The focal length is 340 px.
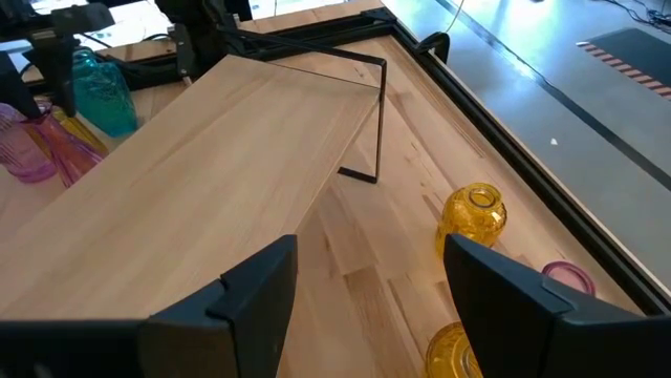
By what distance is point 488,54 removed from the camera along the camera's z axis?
2.197 m

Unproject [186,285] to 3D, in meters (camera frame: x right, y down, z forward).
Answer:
(-0.104, 0.064, 0.227)

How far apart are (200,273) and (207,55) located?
50.8 cm

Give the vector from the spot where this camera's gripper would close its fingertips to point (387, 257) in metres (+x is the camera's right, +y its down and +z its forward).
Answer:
(0.042, 0.061, 0.285)

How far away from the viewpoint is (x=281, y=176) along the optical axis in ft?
0.927

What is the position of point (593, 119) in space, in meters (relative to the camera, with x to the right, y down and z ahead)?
(1.324, -0.367, 1.774)

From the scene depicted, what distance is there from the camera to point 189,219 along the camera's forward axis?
0.260m

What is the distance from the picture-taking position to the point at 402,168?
1.568 feet

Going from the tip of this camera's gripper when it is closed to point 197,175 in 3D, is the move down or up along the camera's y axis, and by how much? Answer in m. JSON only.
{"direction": "up", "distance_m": 0.030}

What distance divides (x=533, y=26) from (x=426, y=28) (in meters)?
0.747

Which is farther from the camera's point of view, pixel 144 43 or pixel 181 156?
pixel 144 43

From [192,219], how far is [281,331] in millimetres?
201

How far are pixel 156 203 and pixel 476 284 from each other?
260mm

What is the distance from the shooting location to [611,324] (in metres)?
0.050

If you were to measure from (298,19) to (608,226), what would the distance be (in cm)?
143.7

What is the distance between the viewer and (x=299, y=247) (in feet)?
1.335

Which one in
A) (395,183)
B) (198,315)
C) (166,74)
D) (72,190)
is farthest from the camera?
(166,74)

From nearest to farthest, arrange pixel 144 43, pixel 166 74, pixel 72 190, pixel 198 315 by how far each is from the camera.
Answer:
1. pixel 198 315
2. pixel 72 190
3. pixel 166 74
4. pixel 144 43

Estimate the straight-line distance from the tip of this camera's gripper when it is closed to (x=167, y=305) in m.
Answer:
0.174

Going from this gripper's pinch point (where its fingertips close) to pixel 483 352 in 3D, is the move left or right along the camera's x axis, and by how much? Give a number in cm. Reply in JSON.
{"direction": "right", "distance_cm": 2.4}

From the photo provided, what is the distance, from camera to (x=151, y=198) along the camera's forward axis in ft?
0.897

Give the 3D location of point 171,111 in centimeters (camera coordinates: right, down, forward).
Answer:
(-17.3, -7.8, 34.3)

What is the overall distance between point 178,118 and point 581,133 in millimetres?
1950

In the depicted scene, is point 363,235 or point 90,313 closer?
point 90,313

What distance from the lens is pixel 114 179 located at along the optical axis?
28.9 cm

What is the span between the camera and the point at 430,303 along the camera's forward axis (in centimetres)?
35.9

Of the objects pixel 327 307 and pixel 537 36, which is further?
pixel 537 36
